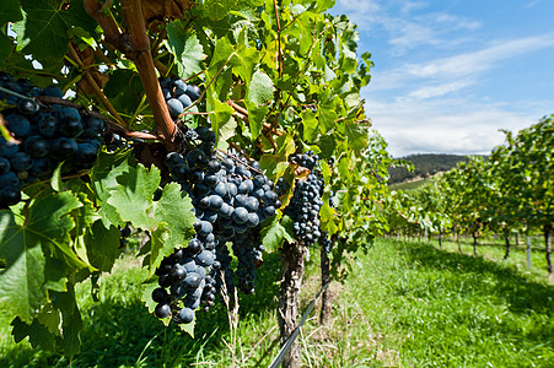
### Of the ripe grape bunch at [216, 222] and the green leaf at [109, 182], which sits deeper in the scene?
ripe grape bunch

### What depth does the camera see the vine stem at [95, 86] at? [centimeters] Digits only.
35.1

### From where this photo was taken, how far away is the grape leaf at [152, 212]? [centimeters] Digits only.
32.2

